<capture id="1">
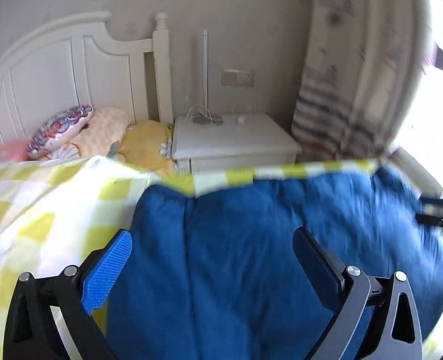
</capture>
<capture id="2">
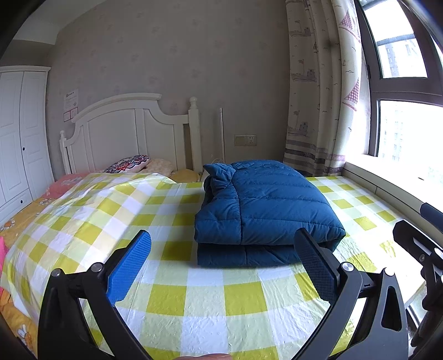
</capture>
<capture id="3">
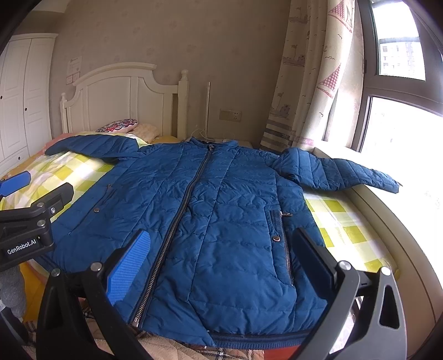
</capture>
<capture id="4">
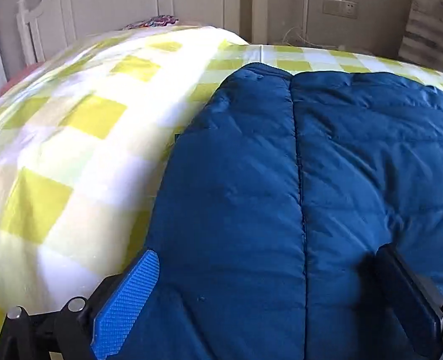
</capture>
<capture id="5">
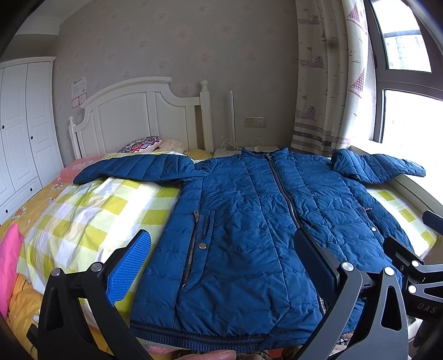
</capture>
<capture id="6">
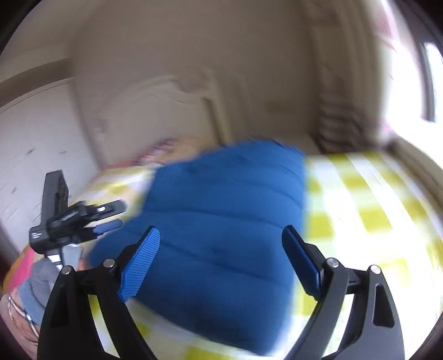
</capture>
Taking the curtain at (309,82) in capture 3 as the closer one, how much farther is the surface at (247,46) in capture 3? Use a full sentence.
The camera's distance to the surface at (247,46) in capture 3 is greater than its distance to the curtain at (309,82) in capture 3 by 434 mm.
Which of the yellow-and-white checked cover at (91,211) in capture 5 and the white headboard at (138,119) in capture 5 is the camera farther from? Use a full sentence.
Of the yellow-and-white checked cover at (91,211) in capture 5 and the white headboard at (138,119) in capture 5, the one farther from the camera is the white headboard.
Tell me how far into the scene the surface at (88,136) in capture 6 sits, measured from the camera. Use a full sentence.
Relative to the camera, the surface at (88,136) in capture 6 sits at a depth of 1602 mm.
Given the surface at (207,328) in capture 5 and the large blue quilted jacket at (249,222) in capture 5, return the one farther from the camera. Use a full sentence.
Checking the surface at (207,328) in capture 5 against the large blue quilted jacket at (249,222) in capture 5, the farther from the camera turns out to be the large blue quilted jacket at (249,222) in capture 5.
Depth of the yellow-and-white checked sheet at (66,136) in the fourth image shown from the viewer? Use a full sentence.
The camera is separated from the yellow-and-white checked sheet at (66,136) in the fourth image shown by 205 mm.
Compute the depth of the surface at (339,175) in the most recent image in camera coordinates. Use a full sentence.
The depth of the surface at (339,175) in the most recent image is 297 mm.
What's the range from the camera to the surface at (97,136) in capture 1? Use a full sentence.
The surface at (97,136) in capture 1 is at a depth of 631 mm.
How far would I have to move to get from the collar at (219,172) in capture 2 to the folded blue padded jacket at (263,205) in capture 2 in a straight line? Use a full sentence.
The collar at (219,172) in capture 2 and the folded blue padded jacket at (263,205) in capture 2 sit about 145 mm from each other.
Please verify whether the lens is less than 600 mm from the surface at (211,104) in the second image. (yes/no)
No
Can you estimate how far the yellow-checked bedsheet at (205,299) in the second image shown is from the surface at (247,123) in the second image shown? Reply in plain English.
Straight-line distance, the surface at (247,123) in the second image shown to the yellow-checked bedsheet at (205,299) in the second image shown: 1249 mm.
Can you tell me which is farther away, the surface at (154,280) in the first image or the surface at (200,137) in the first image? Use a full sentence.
Between the surface at (200,137) in the first image and the surface at (154,280) in the first image, the one that lies farther from the camera is the surface at (200,137) in the first image.
